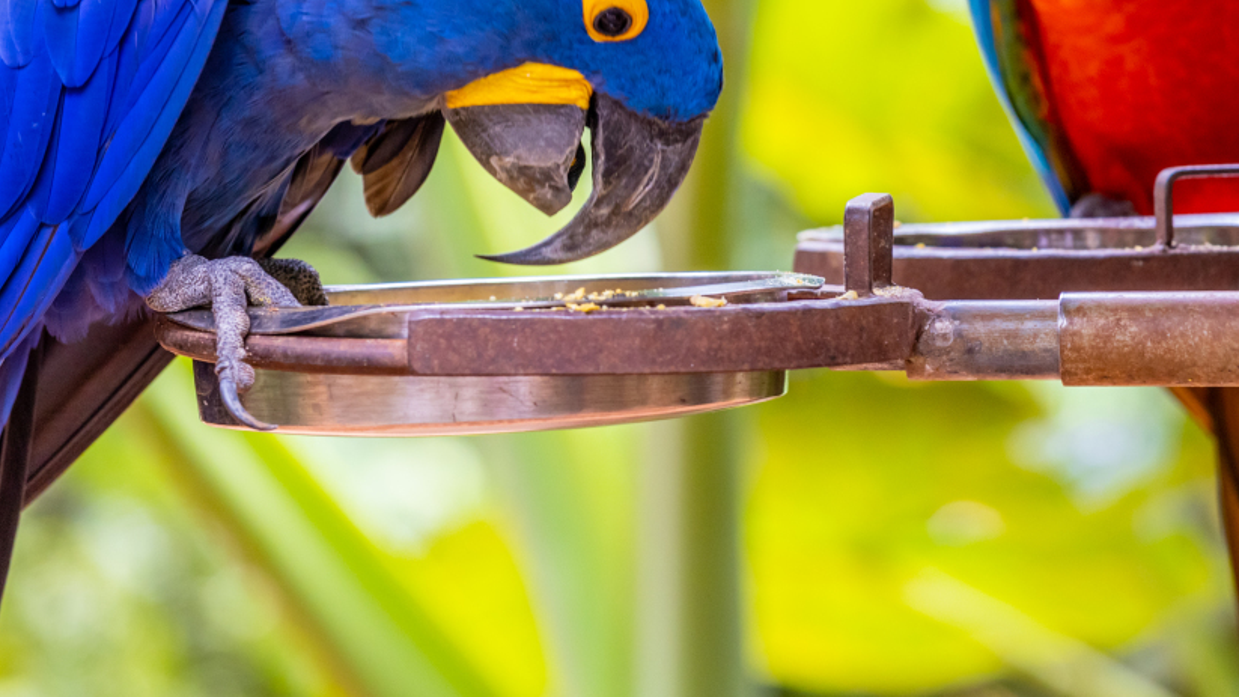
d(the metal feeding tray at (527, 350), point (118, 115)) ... 29.3 cm.
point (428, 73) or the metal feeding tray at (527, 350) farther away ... Point (428, 73).
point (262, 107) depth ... 110.3 cm.
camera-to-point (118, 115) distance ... 105.9 cm.
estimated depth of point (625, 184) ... 110.7 cm.
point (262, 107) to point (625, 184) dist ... 16.8 cm.
